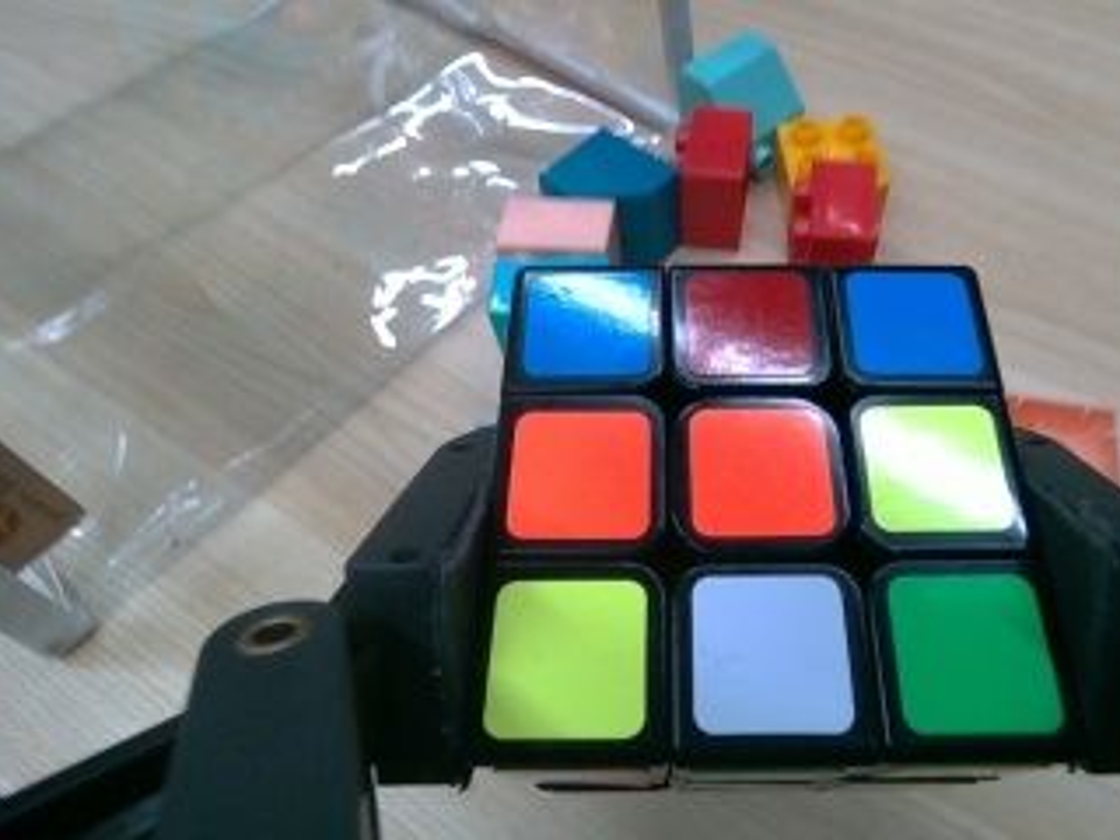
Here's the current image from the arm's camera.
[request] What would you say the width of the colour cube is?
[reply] 2.3 inches
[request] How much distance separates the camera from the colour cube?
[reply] 3.0 inches
